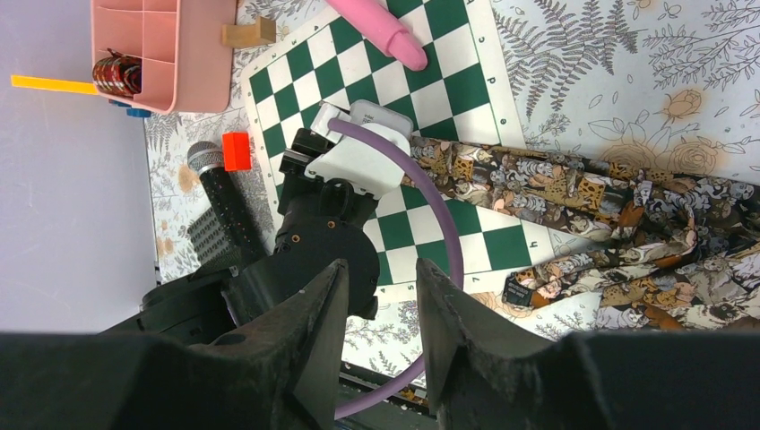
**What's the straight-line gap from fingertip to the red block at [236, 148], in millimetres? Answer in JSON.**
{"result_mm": 428}

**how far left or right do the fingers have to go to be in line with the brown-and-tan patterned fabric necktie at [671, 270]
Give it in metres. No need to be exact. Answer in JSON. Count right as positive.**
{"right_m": 0.20}

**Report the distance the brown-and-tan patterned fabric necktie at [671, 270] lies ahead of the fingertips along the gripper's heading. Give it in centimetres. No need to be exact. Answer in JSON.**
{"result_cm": 6}

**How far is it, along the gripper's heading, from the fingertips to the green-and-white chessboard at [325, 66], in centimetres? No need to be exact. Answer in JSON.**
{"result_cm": 33}

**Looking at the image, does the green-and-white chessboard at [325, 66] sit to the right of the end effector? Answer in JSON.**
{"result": false}

